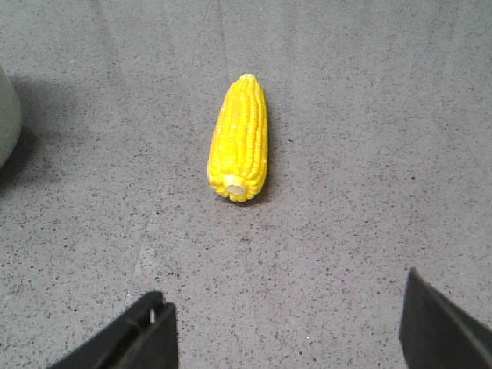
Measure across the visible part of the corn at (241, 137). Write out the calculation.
True span ~ 4.8 cm
Edge pixels: (214, 132), (266, 142)
Span in the image = sqrt((266 - 214)**2 + (142 - 132)**2) = 53 px
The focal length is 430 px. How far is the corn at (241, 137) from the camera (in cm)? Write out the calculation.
Distance from the camera = focal length * true span / span in the image = 430 * 4.8 / 53 = 38.9 cm
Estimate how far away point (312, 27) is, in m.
0.618
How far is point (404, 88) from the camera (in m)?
0.510
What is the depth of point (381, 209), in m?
0.380
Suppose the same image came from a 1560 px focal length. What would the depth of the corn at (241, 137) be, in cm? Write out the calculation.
Distance from the camera = focal length * true span / span in the image = 1560 * 4.8 / 53 = 141.3 cm
